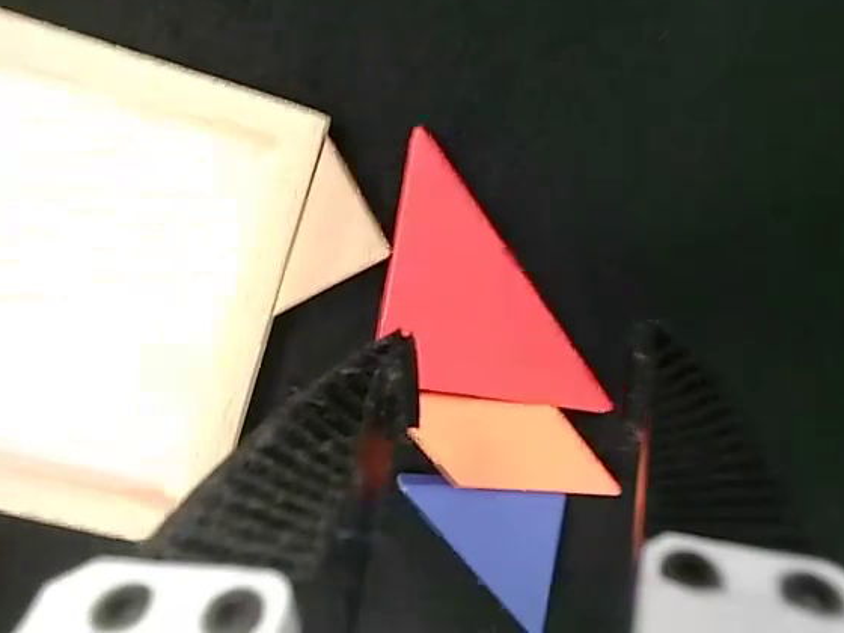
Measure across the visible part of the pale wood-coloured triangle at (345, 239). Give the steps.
True size ≈ 2.5 cm
Edges: (299, 225), (390, 253)
Size in the image = sqrt((390 - 299)^2 + (253 - 225)^2) = 95 px
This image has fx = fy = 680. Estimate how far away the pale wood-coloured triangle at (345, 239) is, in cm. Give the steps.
Depth = focal length * true size / size in the image = 680 * 2.5 / 95 = 17.9 cm
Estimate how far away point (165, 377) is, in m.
0.180
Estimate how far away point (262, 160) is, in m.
0.177
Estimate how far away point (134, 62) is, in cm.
16.9
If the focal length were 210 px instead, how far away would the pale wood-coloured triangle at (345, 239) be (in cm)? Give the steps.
Depth = focal length * true size / size in the image = 210 * 2.5 / 95 = 5.5 cm
